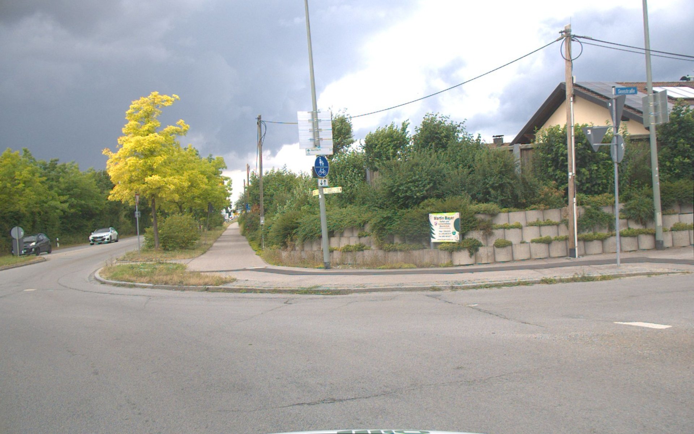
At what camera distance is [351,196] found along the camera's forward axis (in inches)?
834

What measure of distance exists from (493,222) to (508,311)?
6.36 metres

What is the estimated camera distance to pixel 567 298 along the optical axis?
9431 millimetres

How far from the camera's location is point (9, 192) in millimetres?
45490

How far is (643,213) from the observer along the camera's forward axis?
597 inches

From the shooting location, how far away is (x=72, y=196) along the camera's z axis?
6156cm

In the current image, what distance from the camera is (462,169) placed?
624 inches

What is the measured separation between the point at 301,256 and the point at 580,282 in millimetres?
10478

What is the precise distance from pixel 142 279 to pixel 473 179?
372 inches

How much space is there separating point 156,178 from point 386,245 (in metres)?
13.5

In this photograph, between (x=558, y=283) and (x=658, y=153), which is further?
(x=658, y=153)

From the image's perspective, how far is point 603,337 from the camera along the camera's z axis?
6.63 m

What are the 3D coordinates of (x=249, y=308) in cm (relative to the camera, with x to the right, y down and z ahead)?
(-183, 161, 1037)

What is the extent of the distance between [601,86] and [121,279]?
28.2 meters

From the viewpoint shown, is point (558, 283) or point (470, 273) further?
point (470, 273)

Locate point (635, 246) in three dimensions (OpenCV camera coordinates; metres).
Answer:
(7.29, 0.82, 15.05)

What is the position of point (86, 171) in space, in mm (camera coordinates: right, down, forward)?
(-28955, -4307, 63459)

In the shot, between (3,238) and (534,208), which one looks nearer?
(534,208)

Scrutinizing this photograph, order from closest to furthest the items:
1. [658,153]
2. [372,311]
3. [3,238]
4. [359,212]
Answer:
[372,311], [658,153], [359,212], [3,238]

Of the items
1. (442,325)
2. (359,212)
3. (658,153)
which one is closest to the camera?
(442,325)

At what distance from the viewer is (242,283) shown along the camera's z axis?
13638 mm

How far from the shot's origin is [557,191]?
49.4ft

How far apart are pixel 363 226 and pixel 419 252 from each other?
2.76m
